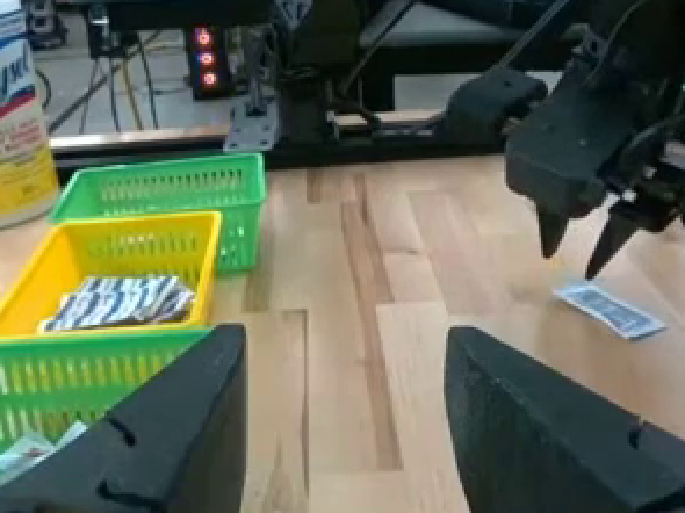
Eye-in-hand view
What's the camera depth reading for the spot at column 458, row 56?
Options: 64.9 cm | 106.5 cm
106.5 cm
The spot at column 268, row 128 to the spot at column 91, row 351, how far?
Options: 11.2 cm | 23.4 cm | 49.0 cm
49.0 cm
Depth of the spot at column 611, row 418 from the viewer?
Options: 4.5 cm | 2.6 cm | 7.9 cm
7.9 cm
